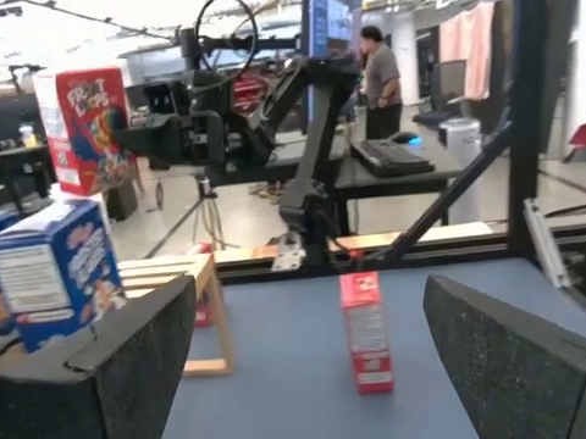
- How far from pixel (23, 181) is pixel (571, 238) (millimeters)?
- About 4479 mm apart.
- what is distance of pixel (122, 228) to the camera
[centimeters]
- Around 407.4 cm.
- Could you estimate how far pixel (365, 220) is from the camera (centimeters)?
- Roughly 304.0 cm.
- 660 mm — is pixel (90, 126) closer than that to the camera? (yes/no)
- Yes.
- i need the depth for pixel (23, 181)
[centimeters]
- Roughly 382.3 cm.
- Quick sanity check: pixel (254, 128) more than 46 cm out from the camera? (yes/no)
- Yes.
